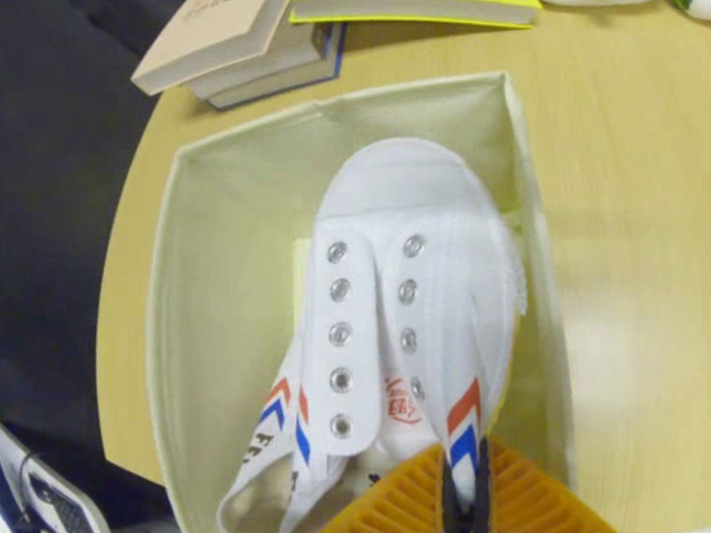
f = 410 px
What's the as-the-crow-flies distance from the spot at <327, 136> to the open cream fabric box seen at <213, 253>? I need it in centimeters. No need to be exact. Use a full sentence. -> A string stretched from the spot at <327, 136> to the open cream fabric box seen at <213, 253> would measure 9 cm.
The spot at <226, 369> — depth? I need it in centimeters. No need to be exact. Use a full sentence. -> The camera sees the spot at <226, 369> at a depth of 20 cm.
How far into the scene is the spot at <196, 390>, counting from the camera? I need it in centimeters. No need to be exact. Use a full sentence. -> The estimated depth of the spot at <196, 390> from the camera is 18 cm.
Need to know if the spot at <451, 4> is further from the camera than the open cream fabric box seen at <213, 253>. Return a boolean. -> True
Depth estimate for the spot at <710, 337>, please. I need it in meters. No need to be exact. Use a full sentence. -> The distance between the lens and the spot at <710, 337> is 0.17 m.
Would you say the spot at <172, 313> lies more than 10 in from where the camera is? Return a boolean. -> False
